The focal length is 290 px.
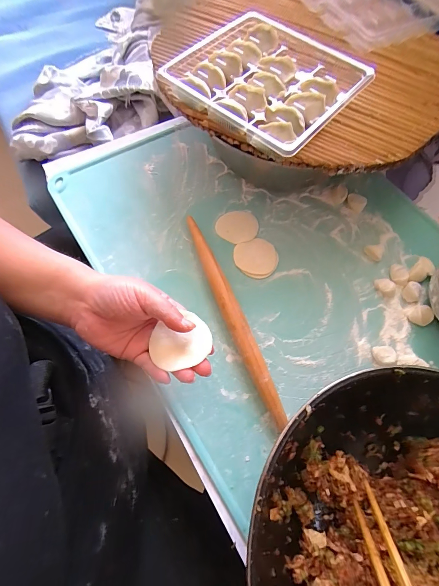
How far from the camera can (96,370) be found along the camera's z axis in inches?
12.96

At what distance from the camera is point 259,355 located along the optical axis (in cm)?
35.7

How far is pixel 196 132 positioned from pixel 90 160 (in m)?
0.188

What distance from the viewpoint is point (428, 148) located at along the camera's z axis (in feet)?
1.756

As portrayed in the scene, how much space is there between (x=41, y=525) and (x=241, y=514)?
0.690 ft

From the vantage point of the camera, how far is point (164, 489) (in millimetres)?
369

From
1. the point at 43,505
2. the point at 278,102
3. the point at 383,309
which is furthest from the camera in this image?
the point at 383,309

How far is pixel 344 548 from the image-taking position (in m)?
0.286

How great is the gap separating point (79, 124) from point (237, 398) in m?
0.669

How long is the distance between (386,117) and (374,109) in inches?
0.75

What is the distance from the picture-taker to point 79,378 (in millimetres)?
302

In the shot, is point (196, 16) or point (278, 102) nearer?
point (278, 102)

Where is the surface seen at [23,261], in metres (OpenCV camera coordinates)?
(-0.179, -0.029, 0.268)

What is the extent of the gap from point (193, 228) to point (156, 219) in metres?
0.067

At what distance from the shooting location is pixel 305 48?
1.379 feet

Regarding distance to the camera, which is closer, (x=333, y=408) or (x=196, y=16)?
(x=333, y=408)

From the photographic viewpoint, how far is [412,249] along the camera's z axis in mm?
448

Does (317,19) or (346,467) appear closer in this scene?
(346,467)

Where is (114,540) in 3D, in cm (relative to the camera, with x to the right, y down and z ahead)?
(-9.7, 23.0, 27.2)

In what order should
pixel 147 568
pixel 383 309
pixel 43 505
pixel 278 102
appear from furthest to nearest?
pixel 383 309 > pixel 278 102 > pixel 147 568 > pixel 43 505

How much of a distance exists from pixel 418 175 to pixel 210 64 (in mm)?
396

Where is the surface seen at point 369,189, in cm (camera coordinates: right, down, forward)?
(25.2, -17.4, 49.4)

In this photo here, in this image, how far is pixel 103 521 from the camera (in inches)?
10.52
